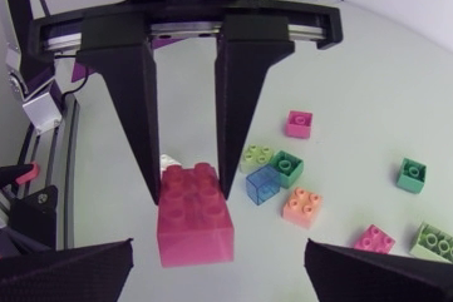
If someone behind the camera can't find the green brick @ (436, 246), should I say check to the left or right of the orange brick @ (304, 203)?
right
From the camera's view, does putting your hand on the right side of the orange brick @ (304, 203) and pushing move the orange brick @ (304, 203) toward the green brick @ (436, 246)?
no
